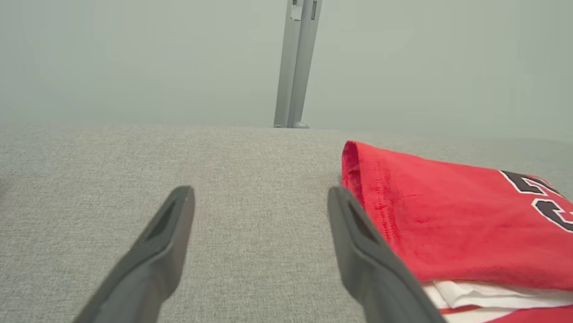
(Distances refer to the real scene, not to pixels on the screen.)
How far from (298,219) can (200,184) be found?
0.099 metres

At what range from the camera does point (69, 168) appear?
0.311m

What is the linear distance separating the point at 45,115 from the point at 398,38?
31.00 inches

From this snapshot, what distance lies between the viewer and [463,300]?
217mm

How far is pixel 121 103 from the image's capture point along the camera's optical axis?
70.7cm

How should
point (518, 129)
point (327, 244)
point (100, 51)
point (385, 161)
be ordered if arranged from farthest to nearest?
point (518, 129)
point (100, 51)
point (385, 161)
point (327, 244)

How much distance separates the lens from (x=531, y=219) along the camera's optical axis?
27.5cm

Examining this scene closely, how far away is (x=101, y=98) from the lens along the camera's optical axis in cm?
69.3

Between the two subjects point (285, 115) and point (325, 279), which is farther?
point (285, 115)

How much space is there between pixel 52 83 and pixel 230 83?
0.373 m

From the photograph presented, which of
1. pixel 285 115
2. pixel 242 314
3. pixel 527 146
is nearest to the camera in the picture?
pixel 242 314

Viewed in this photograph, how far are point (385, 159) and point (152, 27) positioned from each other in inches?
21.74

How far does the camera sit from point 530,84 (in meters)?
0.880

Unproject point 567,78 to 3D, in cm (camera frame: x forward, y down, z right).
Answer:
(88.9, -20.4, 69.1)

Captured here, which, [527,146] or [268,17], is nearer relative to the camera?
[527,146]

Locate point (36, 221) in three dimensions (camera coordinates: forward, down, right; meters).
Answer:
(0.244, 0.047, -0.199)

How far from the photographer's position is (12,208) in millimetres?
252

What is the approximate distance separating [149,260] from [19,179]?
305mm

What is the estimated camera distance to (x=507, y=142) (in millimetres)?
539

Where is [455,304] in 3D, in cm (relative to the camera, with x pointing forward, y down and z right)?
(21.4, 8.9, 10.5)

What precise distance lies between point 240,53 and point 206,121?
169mm

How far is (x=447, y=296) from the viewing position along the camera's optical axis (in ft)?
0.713
